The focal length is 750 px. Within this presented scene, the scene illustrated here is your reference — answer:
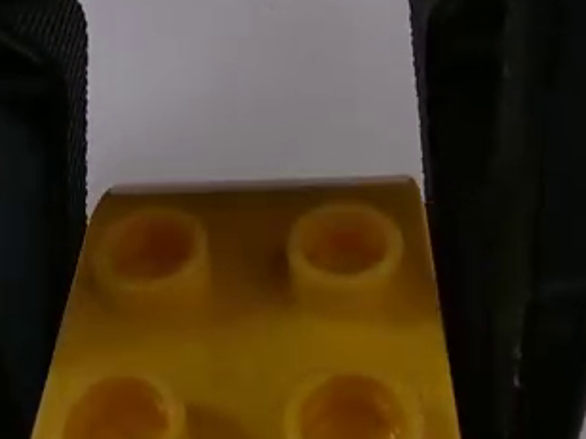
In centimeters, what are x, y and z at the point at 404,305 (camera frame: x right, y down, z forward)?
(0.9, 0.7, 6.4)

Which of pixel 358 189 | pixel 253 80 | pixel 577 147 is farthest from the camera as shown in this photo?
pixel 253 80

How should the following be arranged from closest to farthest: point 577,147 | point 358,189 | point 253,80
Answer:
point 577,147
point 358,189
point 253,80

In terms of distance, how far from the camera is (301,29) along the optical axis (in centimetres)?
19.8

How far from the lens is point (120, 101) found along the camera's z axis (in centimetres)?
18.1

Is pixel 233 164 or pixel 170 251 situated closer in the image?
pixel 170 251

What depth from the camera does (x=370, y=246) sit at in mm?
67

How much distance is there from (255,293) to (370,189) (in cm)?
1.6

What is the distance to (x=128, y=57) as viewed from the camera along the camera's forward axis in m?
0.194

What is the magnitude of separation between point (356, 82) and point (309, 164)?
0.031m

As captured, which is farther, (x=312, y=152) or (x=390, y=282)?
(x=312, y=152)

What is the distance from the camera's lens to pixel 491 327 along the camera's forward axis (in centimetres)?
6.3

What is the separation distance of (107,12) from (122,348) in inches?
6.65

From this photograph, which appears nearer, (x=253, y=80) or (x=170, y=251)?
(x=170, y=251)

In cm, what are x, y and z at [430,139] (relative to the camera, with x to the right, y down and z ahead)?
(1.6, -0.9, 8.8)

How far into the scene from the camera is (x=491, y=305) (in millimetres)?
63

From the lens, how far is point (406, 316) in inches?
2.49

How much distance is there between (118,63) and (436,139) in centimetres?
12.6

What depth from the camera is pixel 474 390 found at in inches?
2.69

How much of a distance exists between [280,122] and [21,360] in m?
0.110

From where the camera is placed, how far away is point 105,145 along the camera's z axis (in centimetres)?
17.0

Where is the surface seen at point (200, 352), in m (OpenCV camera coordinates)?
(-0.008, 0.011, 0.061)
